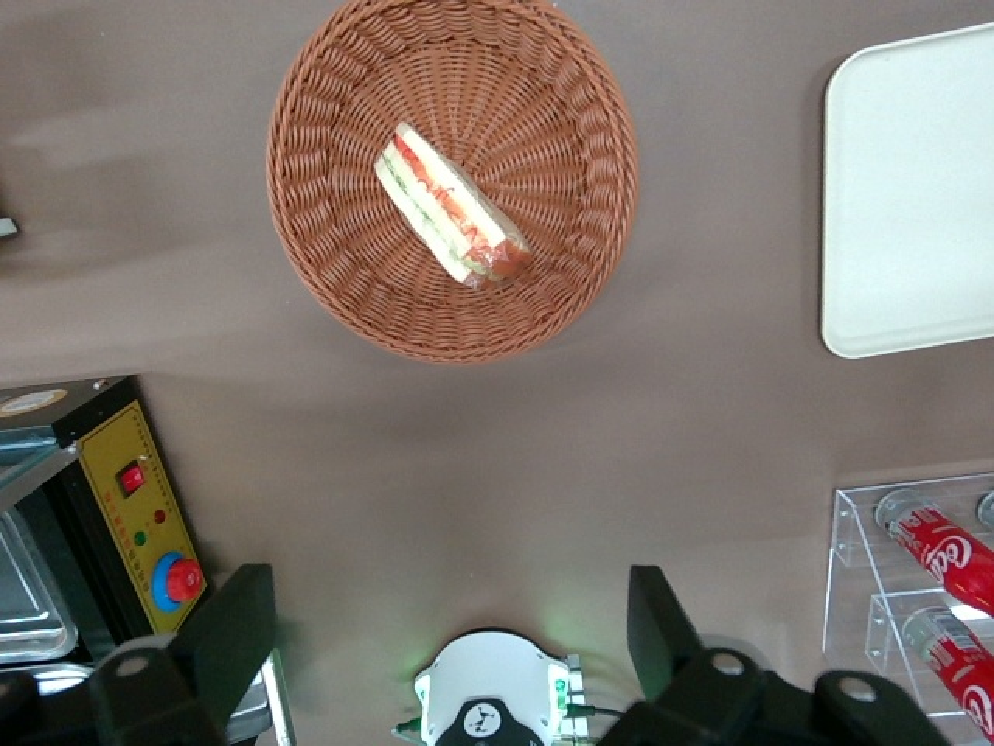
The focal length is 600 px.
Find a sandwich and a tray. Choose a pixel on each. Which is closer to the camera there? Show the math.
Sandwich: pixel (446, 205), depth ≈ 43.9 cm
Tray: pixel (917, 202), depth ≈ 52.5 cm
Compare the depths: 43.9 < 52.5
Closer to the camera: sandwich
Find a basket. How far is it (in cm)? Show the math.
Position in the image: (334, 258)
Edge pixels: (267, 181), (637, 181)
Size in pixels = 637 − 267 = 370 px
Real size ≈ 29.1 cm
Distance from the camera = focal length × real size ÷ size in pixels = 600 × 29.1 ÷ 370 = 47.2 cm
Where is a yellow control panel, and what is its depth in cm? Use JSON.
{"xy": [132, 521], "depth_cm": 56.1}
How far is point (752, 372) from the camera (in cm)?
58.6
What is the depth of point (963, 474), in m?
0.625
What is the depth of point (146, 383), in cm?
59.8
